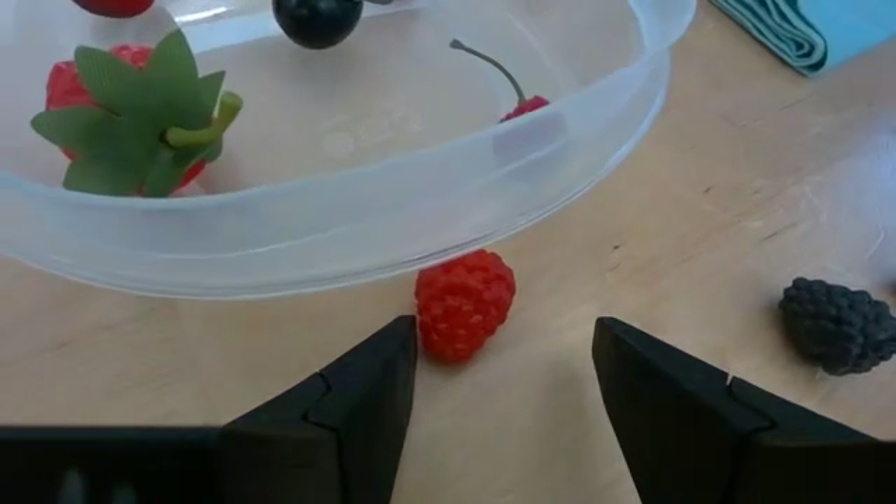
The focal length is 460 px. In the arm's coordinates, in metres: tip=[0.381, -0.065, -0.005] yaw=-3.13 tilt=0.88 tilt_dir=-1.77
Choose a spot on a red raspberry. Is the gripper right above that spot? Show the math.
Red raspberry: at (465, 304)
Where the gripper would land: (493, 336)
Gap right in the picture ≈ -0.009 m
Gap up in the picture ≈ 0.004 m
Picture right, in the arm's axes = (cos(yaw), sin(yaw)) = (cos(-3.13), sin(-3.13)) = (-1.000, -0.012)
Picture up, in the arm's axes = (-sin(yaw), cos(yaw)) = (0.012, -1.000)
Move = gap right · picture right + gap up · picture up = -0.009 · (-1.000, -0.012) + 0.004 · (0.012, -1.000) = (0.009, -0.004) m
New position = tip + move = (0.381, -0.065) + (0.009, -0.004) = (0.390, -0.069) m
Length of the move = √(0.009² + (-0.004)²) = 0.010 m
Lined up (within 0.02 m)? 0.010 < 0.02, so yes
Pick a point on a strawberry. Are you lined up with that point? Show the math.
Strawberry: at (132, 119)
Where the gripper would land: (493, 336)
Gap right in the picture ≈ -0.082 m
Gap up in the picture ≈ 0.033 m
Picture right, in the arm's axes = (cos(yaw), sin(yaw)) = (cos(-3.13), sin(-3.13)) = (-1.000, -0.012)
Picture up, in the arm's axes = (-sin(yaw), cos(yaw)) = (0.012, -1.000)
Move = gap right · picture right + gap up · picture up = -0.082 · (-1.000, -0.012) + 0.033 · (0.012, -1.000) = (0.082, -0.032) m
New position = tip + move = (0.381, -0.065) + (0.082, -0.032) = (0.463, -0.097) m
Length of the move = √(0.082² + (-0.032)²) = 0.088 m
Lined up (within 0.02 m)? 0.088 ≥ 0.02, so no
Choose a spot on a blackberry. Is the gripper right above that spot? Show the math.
Blackberry: at (837, 325)
Where the gripper would land: (493, 336)
Gap right in the picture ≈ 0.089 m
Gap up in the picture ≈ 0.004 m
Picture right, in the arm's axes = (cos(yaw), sin(yaw)) = (cos(-3.13), sin(-3.13)) = (-1.000, -0.012)
Picture up, in the arm's axes = (-sin(yaw), cos(yaw)) = (0.012, -1.000)
Move = gap right · picture right + gap up · picture up = 0.089 · (-1.000, -0.012) + 0.004 · (0.012, -1.000) = (-0.089, -0.005) m
New position = tip + move = (0.381, -0.065) + (-0.089, -0.005) = (0.292, -0.070) m
Length of the move = √((-0.089)² + (-0.005)²) = 0.089 m
Lined up (within 0.02 m)? 0.089 ≥ 0.02, so no
